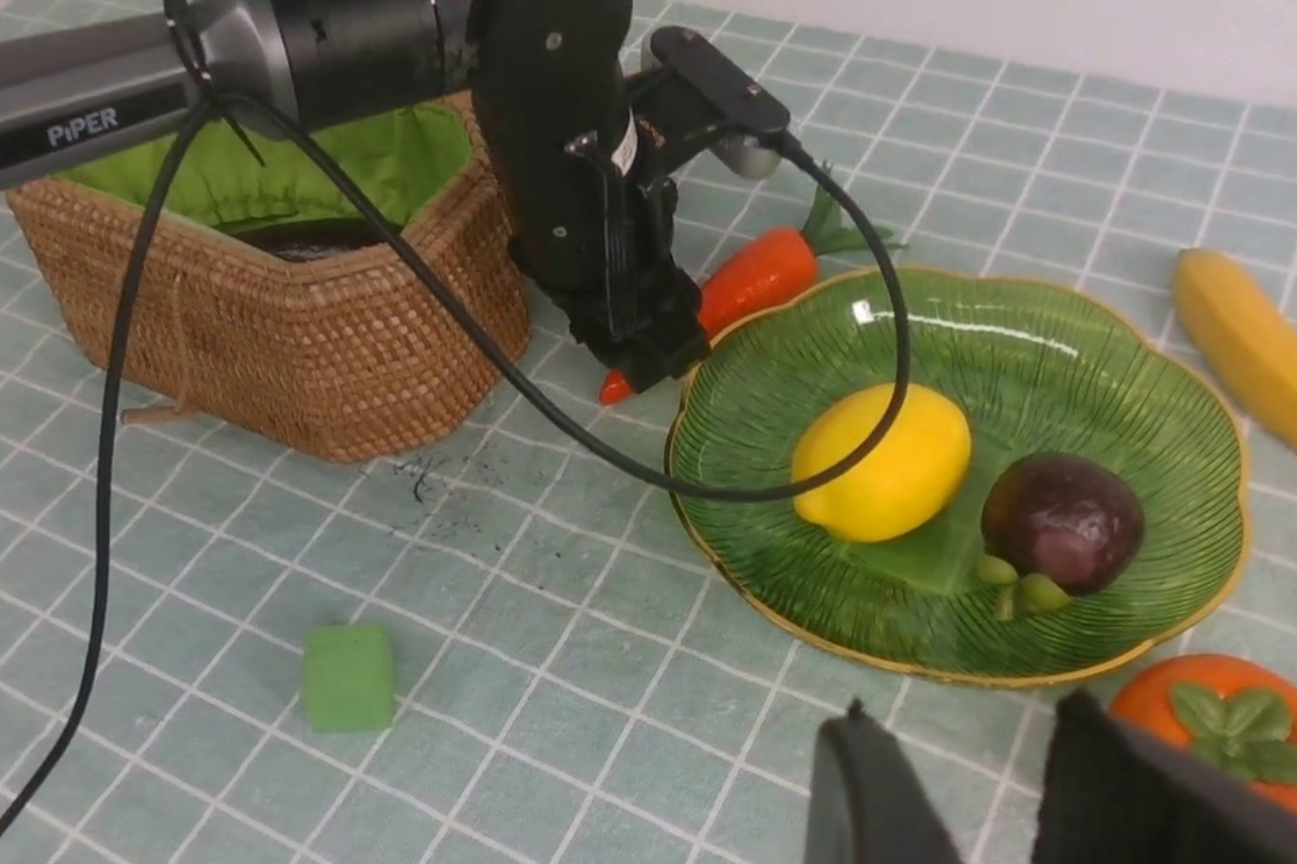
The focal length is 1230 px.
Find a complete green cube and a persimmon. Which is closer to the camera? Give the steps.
Complete green cube: pixel (346, 675), depth ≈ 53.5 cm
Persimmon: pixel (1221, 722), depth ≈ 45.2 cm
Comparison: 45.2 < 53.5
Closer to the camera: persimmon
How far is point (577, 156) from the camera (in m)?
0.467
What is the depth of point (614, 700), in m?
0.547
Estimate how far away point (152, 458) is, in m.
0.676
